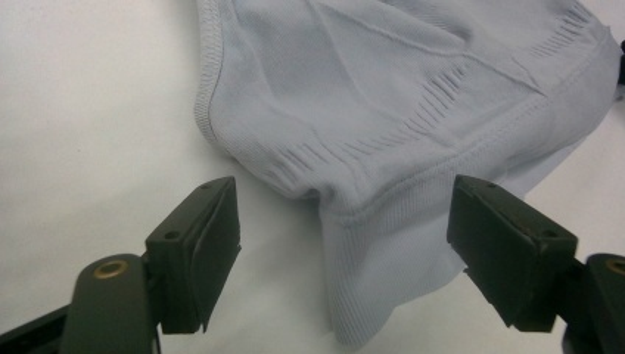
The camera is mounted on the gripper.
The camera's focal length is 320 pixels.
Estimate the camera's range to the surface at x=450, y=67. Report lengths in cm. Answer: 19.5 cm
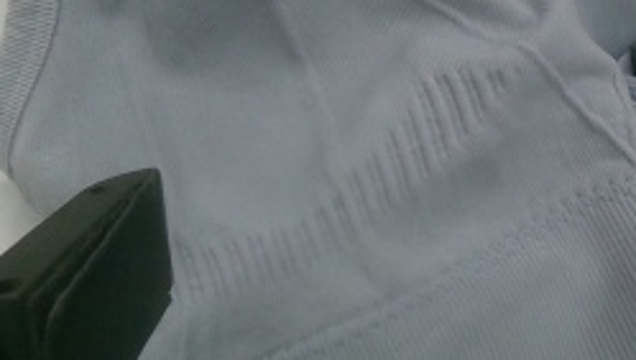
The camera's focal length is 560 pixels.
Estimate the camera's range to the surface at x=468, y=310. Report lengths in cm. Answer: 14.3 cm
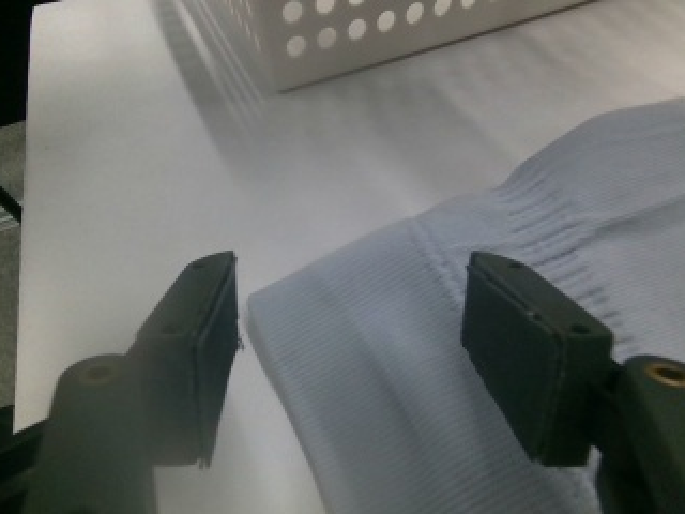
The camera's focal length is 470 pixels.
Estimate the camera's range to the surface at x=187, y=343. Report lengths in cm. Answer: 6.9 cm
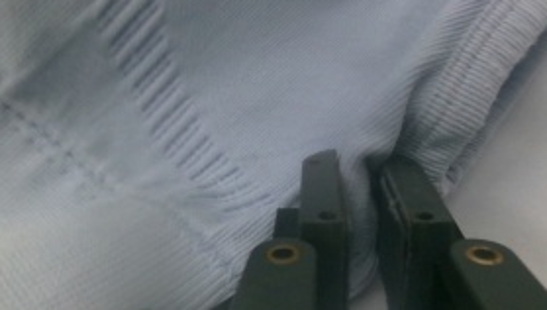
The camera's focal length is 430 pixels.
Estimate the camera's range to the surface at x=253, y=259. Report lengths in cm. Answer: 6.7 cm
